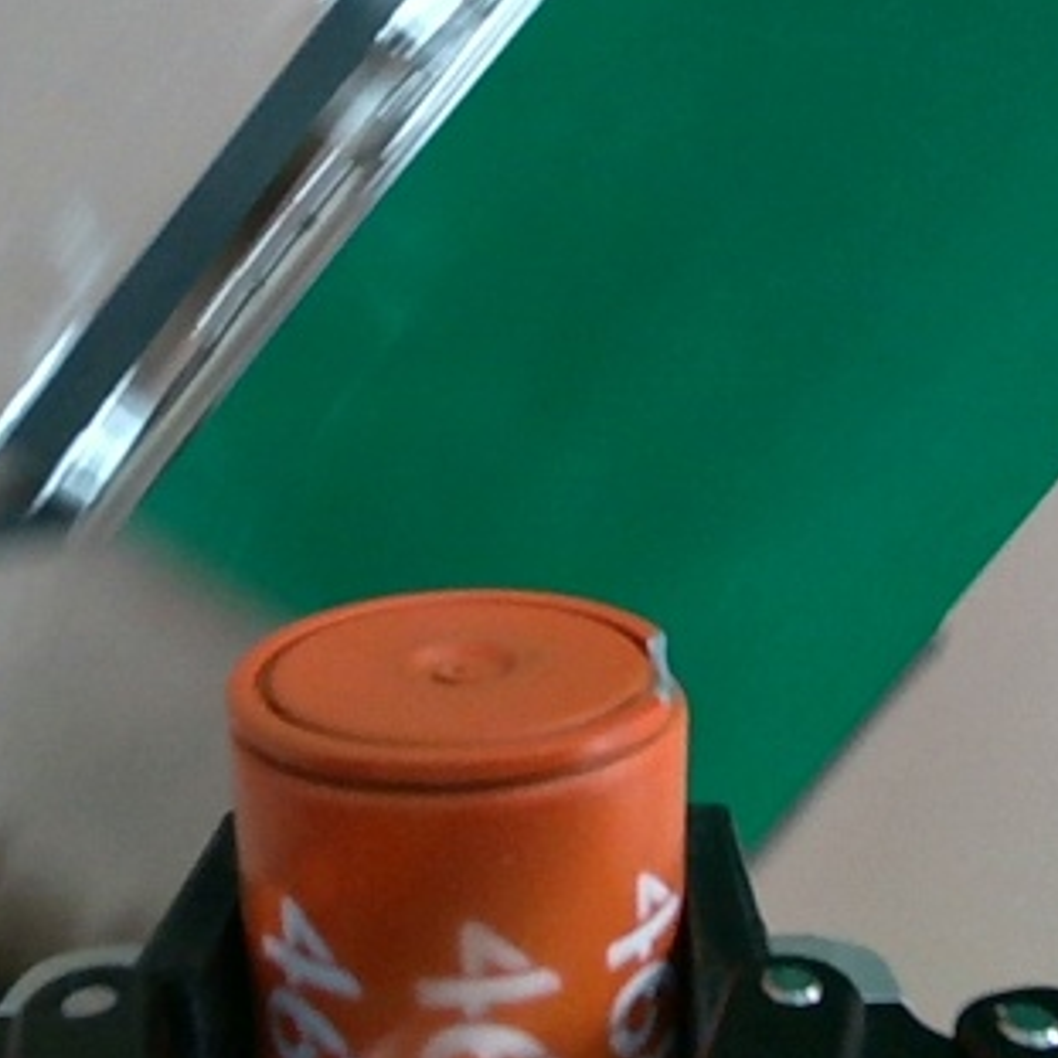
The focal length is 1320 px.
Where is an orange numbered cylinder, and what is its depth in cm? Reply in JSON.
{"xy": [457, 756], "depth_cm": 11.1}
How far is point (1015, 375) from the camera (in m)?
0.270
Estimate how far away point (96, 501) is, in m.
0.239
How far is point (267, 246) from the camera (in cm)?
24.2
